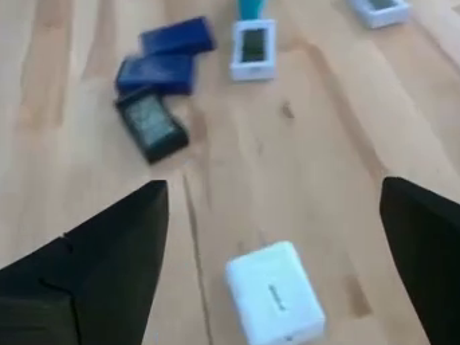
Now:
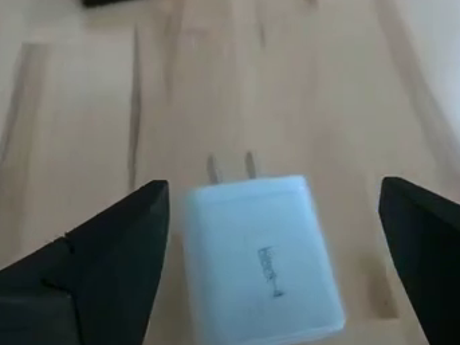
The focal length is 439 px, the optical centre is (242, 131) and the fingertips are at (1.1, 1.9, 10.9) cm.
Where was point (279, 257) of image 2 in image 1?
[281, 288]
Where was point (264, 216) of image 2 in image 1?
[270, 268]
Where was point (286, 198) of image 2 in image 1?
[281, 254]
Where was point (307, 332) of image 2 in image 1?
[303, 327]
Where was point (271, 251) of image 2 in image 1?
[276, 286]
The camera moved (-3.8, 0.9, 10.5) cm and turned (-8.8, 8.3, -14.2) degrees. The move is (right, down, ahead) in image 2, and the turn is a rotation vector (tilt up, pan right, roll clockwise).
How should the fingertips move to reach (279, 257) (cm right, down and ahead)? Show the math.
In image 1: (281, 288)
Lens distortion: small
Without the rotation = (281, 288) rotated by (8.8, -8.3, 14.2) degrees = (187, 213)
Shift in x = 187 − 279 = -92 px
Pixels from centre = 187 − 242 = -55 px
Depth = (focal length × move right − pixels from centre × move ahead) ÷ shift = (439 × (-3.8) − (-55) × 10.5) ÷ (-92) = (-1668.2 − (-577.5)) ÷ (-92) = -1090.7 ÷ (-92) = 11.9 cm
Right of the camera = (x − centre x) × depth ÷ focal length = (279 − 242) × 11.9 ÷ 439 = 1.0 cm
Down from the camera = (y − centre y) × depth ÷ focal length = (257 − 131) × 11.9 ÷ 439 = 3.4 cm
Offset = (right, down, depth) − fingertips = (1.0, 3.4, 11.9) − (1.1, 1.9, 10.9) = (-0.1, 1.5, 1.0) cm
Would closing now pinch that exact spot? maybe
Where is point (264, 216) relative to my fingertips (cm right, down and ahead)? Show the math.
In image 1: (270, 268)
Lens distortion: small
Without the rotation = (270, 268) rotated by (8.8, -8.3, 14.2) degrees = (182, 193)
Shift in x = 182 − 264 = -82 px
Pixels from centre = 182 − 242 = -60 px
Depth = (focal length × move right − pixels from centre × move ahead) ÷ shift = (439 × (-3.8) − (-60) × 10.5) ÷ (-82) = (-1668.2 − (-630)) ÷ (-82) = -1038.2 ÷ (-82) = 12.7 cm
Right of the camera = (x − centre x) × depth ÷ focal length = (264 − 242) × 12.7 ÷ 439 = 0.6 cm
Down from the camera = (y − centre y) × depth ÷ focal length = (216 − 131) × 12.7 ÷ 439 = 2.5 cm
Offset = (right, down, depth) − fingertips = (0.6, 2.5, 12.7) − (1.1, 1.9, 10.9) = (-0.5, 0.6, 1.8) cm
Would closing now pinch that exact spot? maybe
